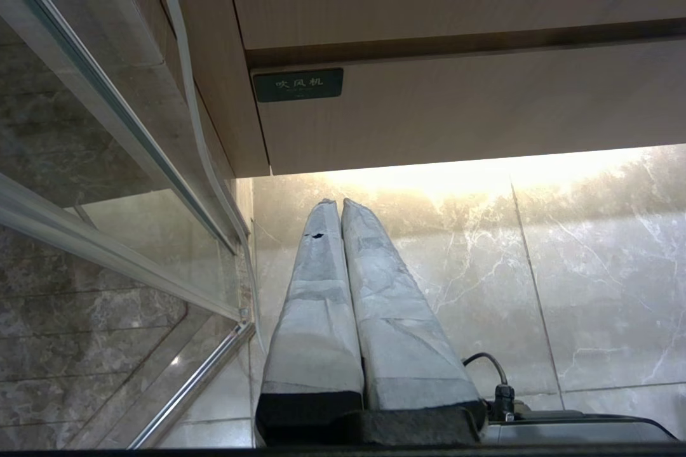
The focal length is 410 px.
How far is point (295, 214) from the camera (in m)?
0.920
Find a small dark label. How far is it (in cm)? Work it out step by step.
Location: (297, 84)
Endpoints: (254, 89), (342, 81)
Span in pixels = √((342 − 254)² + (89 − 81)²) = 88 px
Physical span ≈ 9.9 cm
Distance = focal length × physical span / span in pixels = 410 × 9.9 / 88 = 46.1 cm
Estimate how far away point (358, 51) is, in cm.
42.1
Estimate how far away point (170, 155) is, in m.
0.426
